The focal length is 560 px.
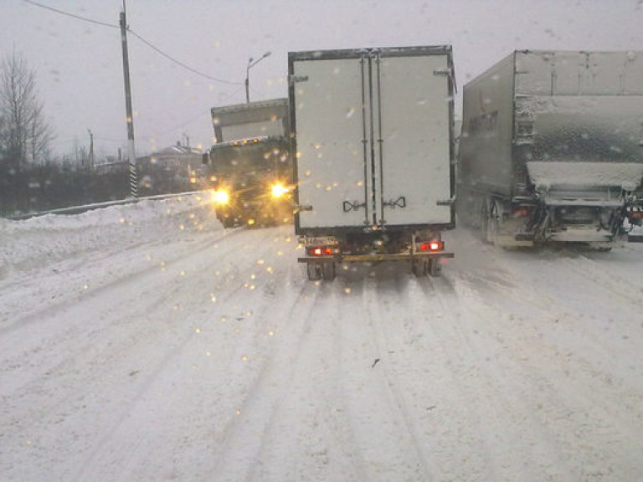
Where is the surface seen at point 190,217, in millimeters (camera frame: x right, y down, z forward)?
(-5344, -939, 22938)

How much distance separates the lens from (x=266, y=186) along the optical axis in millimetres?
18062

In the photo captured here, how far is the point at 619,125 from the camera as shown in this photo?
10.8 meters

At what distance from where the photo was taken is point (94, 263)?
12352mm

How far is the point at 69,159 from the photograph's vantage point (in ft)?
114

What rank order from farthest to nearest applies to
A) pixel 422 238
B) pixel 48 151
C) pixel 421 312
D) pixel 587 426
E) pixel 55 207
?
pixel 48 151, pixel 55 207, pixel 422 238, pixel 421 312, pixel 587 426

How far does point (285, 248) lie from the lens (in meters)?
13.6

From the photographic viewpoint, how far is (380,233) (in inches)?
355

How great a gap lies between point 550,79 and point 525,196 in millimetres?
2294

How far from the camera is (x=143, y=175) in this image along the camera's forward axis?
149ft

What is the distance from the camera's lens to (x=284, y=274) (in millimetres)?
10156

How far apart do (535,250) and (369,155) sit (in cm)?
578

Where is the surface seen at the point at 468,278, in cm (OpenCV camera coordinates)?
(246, 62, 940)

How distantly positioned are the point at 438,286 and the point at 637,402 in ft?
14.3

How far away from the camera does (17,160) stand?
27359 millimetres

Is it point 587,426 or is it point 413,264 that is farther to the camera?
point 413,264

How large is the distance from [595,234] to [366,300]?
226 inches

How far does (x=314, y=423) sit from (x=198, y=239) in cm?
1225

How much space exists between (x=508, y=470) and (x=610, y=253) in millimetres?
9744

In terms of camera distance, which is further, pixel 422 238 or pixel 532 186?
pixel 532 186

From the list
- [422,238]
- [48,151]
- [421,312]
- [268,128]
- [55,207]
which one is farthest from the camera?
[48,151]

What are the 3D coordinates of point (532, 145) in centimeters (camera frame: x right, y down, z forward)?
(411, -187, 1098)

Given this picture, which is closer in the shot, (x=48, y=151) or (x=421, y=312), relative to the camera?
(x=421, y=312)
